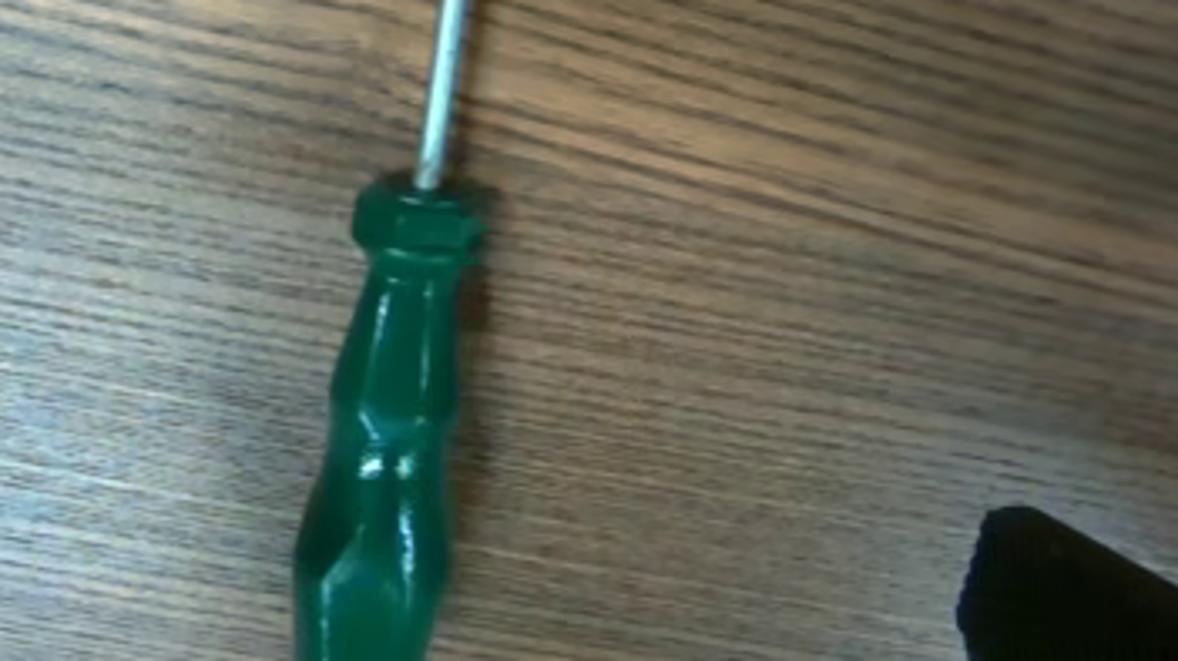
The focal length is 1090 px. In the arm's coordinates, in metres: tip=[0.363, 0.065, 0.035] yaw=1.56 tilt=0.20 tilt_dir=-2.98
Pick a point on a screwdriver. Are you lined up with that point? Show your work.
Screwdriver: at (374, 541)
Where the gripper would land: (465, 384)
Gap right in the picture ~ -0.011 m
Gap up in the picture ~ -0.018 m
Picture right, in the arm's axes = (cos(yaw), sin(yaw)) = (cos(1.56), sin(1.56)) = (0.011, 1.000)
Picture up, in the arm's axes = (-sin(yaw), cos(yaw)) = (-1.000, 0.011)
Move = gap right * picture right + gap up * picture up = -0.011 * (0.011, 1.000) + (-0.018) * (-1.000, 0.011) = (0.018, -0.011) m
New position = tip + move = (0.363, 0.065) + (0.018, -0.011) = (0.381, 0.054) m
Length of the move = sqrt(0.018**2 + (-0.011)**2) = 0.021 m
Lined up (within 0.02 m)? 0.021 >= 0.02, so no
